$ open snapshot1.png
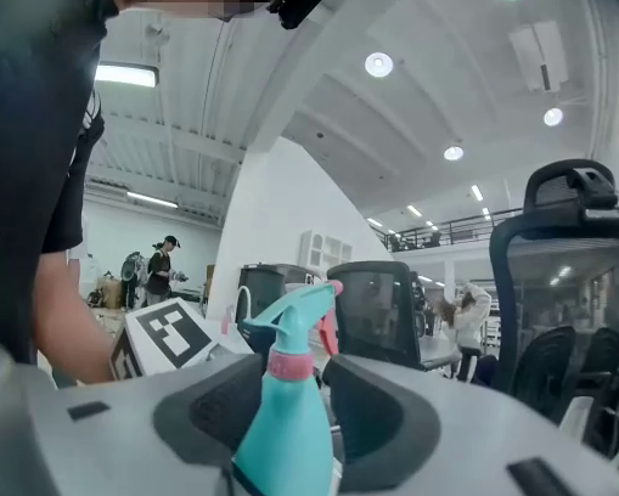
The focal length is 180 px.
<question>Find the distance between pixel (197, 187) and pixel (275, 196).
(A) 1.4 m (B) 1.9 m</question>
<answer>(B) 1.9 m</answer>
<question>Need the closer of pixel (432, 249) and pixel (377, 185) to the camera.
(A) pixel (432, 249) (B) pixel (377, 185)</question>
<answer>(A) pixel (432, 249)</answer>
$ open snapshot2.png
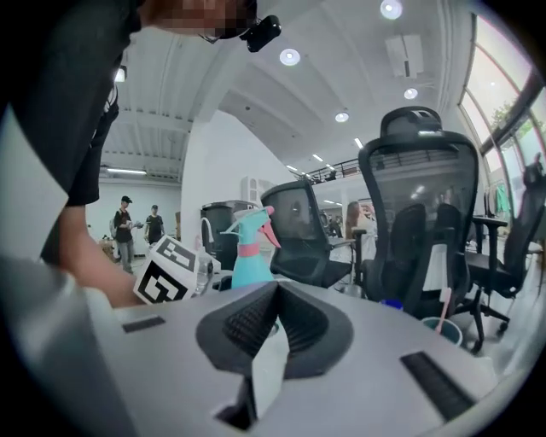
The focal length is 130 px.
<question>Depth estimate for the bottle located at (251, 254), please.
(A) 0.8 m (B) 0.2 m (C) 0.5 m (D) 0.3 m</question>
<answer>(B) 0.2 m</answer>
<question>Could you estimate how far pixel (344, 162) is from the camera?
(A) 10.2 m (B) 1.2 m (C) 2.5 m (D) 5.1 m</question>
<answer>(D) 5.1 m</answer>
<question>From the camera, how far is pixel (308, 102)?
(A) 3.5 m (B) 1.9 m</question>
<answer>(A) 3.5 m</answer>
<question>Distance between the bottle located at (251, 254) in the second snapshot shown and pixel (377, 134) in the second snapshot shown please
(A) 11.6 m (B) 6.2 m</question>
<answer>(B) 6.2 m</answer>
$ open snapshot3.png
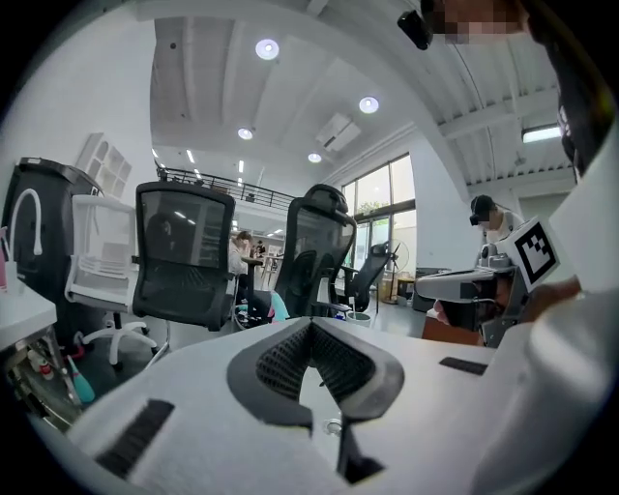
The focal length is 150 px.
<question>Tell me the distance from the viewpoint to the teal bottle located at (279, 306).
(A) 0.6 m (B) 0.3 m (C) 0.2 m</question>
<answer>(B) 0.3 m</answer>
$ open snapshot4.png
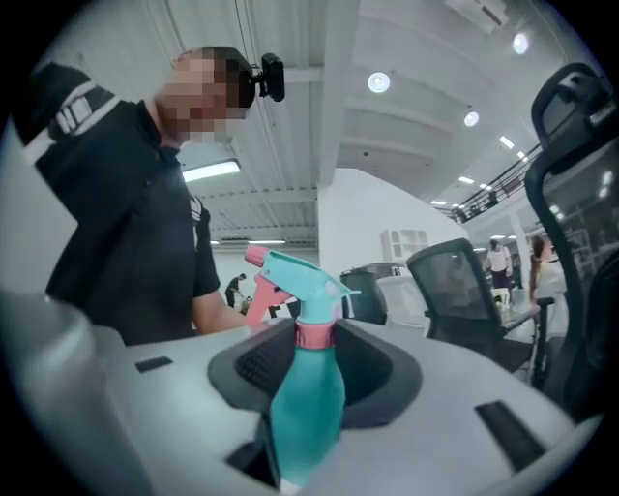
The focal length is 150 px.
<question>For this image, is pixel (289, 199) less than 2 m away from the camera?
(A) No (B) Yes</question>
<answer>(A) No</answer>
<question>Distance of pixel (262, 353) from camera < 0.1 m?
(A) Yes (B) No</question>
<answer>(A) Yes</answer>
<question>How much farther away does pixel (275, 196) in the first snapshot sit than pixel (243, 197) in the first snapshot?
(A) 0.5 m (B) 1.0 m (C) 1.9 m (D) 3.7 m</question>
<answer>(B) 1.0 m</answer>
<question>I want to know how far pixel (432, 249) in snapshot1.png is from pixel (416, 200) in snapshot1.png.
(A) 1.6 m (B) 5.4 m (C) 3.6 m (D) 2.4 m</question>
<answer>(A) 1.6 m</answer>
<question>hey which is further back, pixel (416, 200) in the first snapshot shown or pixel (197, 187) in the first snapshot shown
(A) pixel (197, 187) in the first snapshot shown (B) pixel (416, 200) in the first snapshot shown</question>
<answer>(B) pixel (416, 200) in the first snapshot shown</answer>
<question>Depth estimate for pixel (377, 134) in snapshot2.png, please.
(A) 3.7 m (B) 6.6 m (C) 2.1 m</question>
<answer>(A) 3.7 m</answer>
